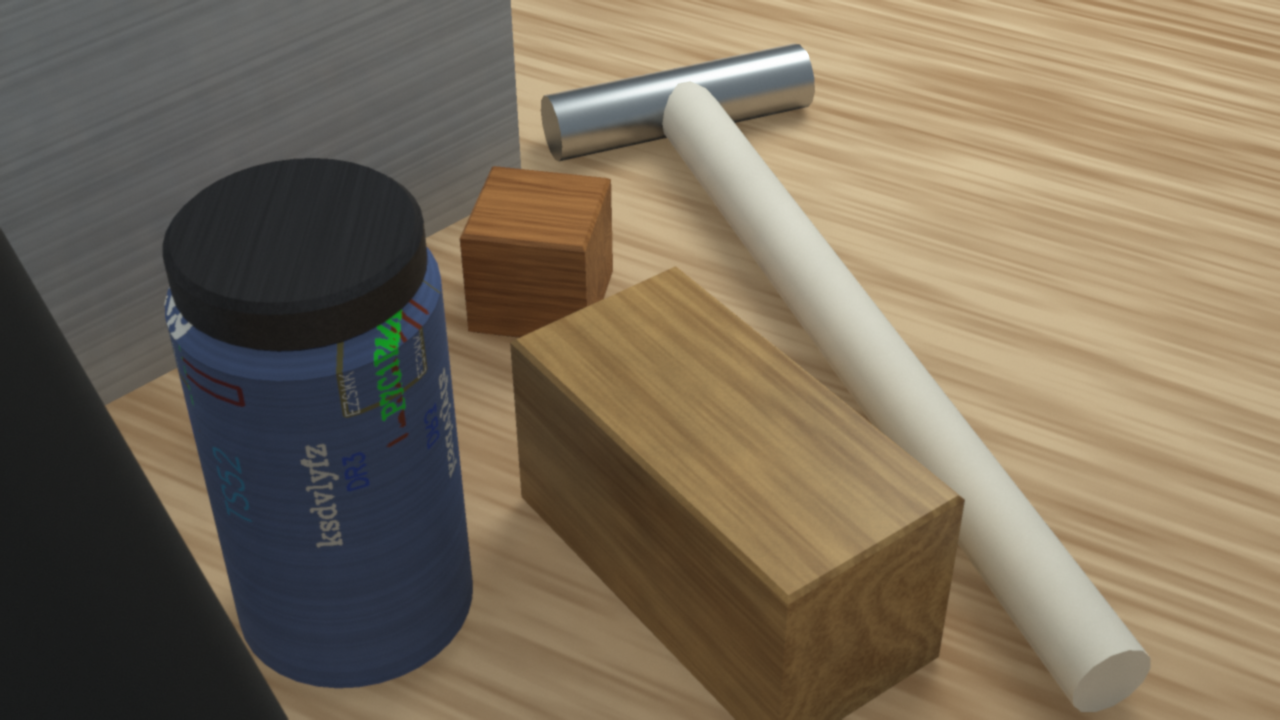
* **the block near (734, 502) camera depth:** 18 in.
* **distance from the cube near (535, 249) to the hammer near (860, 343):** 4 in.
* **the cube near (535, 249) z-depth:** 23 in.
* **the hammer near (860, 343)/pixel (542, 56) farther from lens:** Pixel (542, 56).
* **direct distance the block near (734, 502)–the jar near (323, 416):** 4 in.
